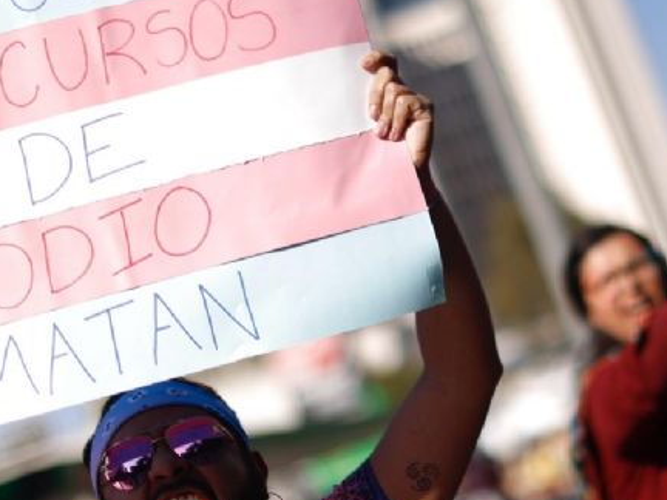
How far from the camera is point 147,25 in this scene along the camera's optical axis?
2822 mm

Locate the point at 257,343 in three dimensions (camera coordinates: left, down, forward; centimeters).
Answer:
(12, 15, 261)

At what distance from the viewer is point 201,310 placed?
2.63 metres

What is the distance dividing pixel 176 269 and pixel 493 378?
1.80 feet

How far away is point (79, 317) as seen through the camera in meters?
2.65

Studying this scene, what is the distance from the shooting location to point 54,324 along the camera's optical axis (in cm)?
265

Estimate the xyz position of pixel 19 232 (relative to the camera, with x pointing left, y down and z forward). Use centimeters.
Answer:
(51, -3, 271)

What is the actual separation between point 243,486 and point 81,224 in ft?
1.71

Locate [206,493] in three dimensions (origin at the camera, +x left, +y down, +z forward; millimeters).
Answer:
(191, 365, 2503)

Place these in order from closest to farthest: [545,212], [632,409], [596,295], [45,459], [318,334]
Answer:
[318,334] < [632,409] < [596,295] < [545,212] < [45,459]

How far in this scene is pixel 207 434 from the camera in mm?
2538

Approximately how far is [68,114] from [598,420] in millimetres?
1249

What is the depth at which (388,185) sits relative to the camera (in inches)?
106

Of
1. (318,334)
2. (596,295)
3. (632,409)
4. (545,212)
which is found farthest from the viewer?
(545,212)

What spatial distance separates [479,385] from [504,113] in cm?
923

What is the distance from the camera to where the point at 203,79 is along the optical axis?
280 centimetres

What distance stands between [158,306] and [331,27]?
57 cm

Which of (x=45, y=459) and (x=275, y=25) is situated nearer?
(x=275, y=25)

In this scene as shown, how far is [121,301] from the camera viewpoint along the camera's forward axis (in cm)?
266

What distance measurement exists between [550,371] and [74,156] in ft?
146

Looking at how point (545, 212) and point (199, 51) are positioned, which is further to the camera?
point (545, 212)

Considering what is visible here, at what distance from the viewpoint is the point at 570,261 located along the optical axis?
3.91 metres
